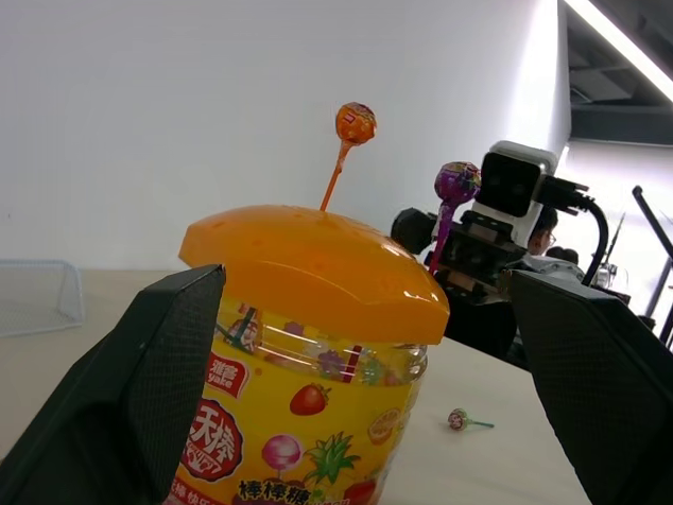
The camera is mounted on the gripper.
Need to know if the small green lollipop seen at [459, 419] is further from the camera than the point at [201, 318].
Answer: Yes.
